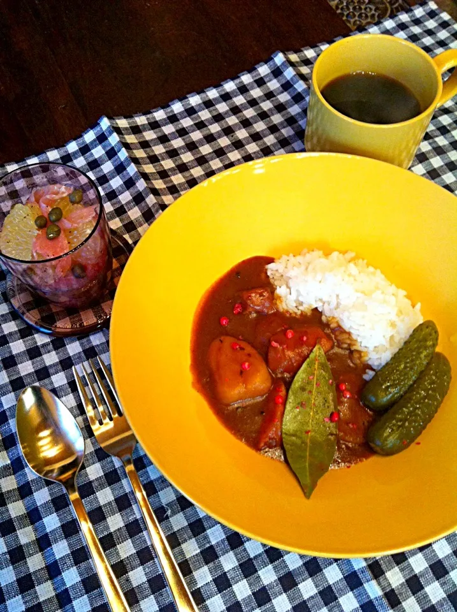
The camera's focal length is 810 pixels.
the depth at the spoon bowl at column 49, row 435? Give it in m. Number only. Answer: 0.454
Between the glass coaster at column 69, row 316 and the white rice at column 347, row 299, what's the distance? Give it in m. Number only. Answer: 0.171
Depth estimate for the glass coaster, please. Give it in m. Number only. Answer: 0.492
What depth does the camera see the white rice at? Give it in m. Number only. Answer: 0.497
Between the pickled cucumber at column 412, row 410 and the curry sauce at column 281, row 357, how far is it? Give it in m. Number only. Answer: 0.081
Can you tell how far the curry sauce is from the camera? Give it in m. Number only. Answer: 0.471
How much more remote from the camera is the spot at pixel column 329, row 211 than the spot at pixel column 326, row 517? Give it in m. Number only. Answer: 0.096
From this vantage point, how far off is the pickled cucumber at column 412, row 410? Give it in m. Number only. Answer: 0.437
